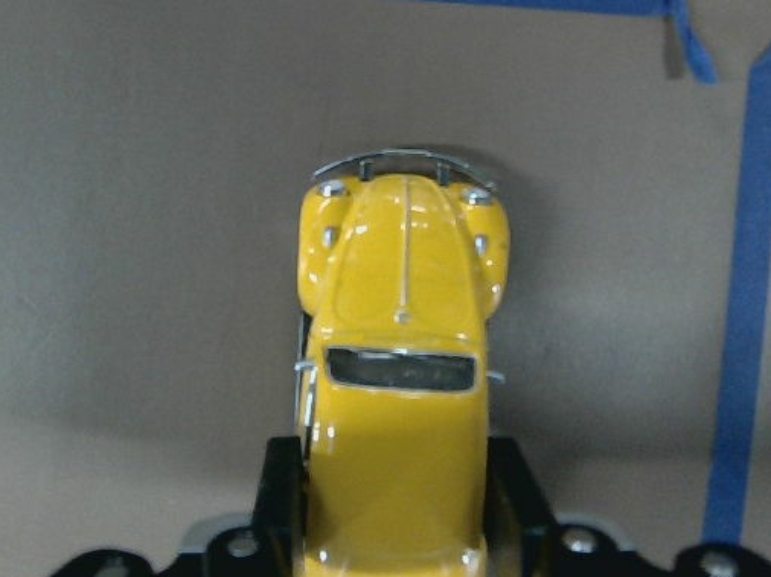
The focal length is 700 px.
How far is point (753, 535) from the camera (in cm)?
18.6
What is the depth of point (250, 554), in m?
0.110
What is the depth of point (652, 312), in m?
0.183
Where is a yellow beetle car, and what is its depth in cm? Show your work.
Position in the image: (406, 226)
Opposite edges: (296, 365), (486, 368)
Size in pixels = sqrt((486 - 296)^2 + (368 - 365)^2) = 190 px
Physical size ≈ 3.9 cm
Depth = focal length * physical size / size in pixels = 700 * 3.9 / 190 = 14.4 cm
